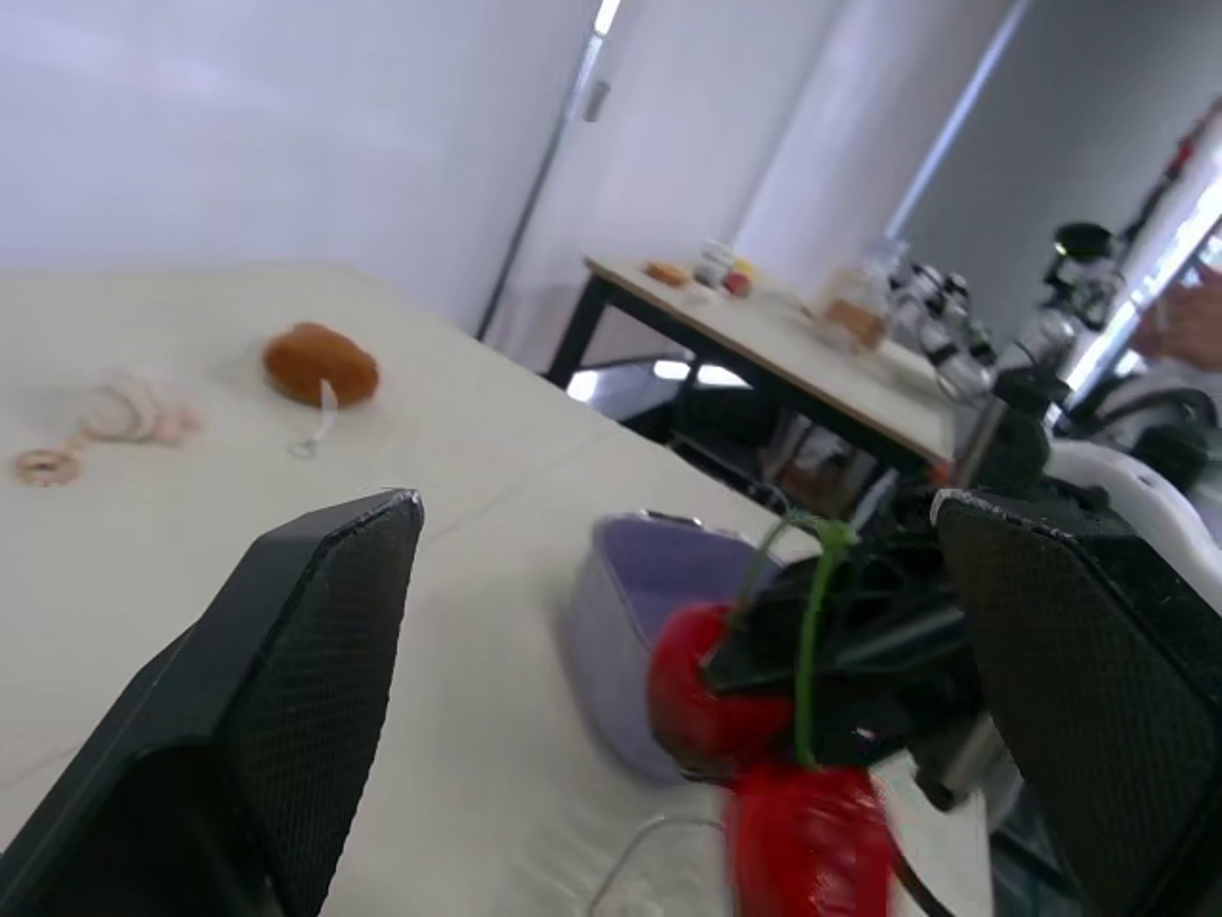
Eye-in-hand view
the brown toy seen at x=308, y=354, width
(Unit: inches) Roughly is fine. Don't use digits.

three inches

Quick one: depth of the brown toy seen at x=308, y=354? (Unit: inches) Roughly is fine. Don't use digits.

twenty-one inches

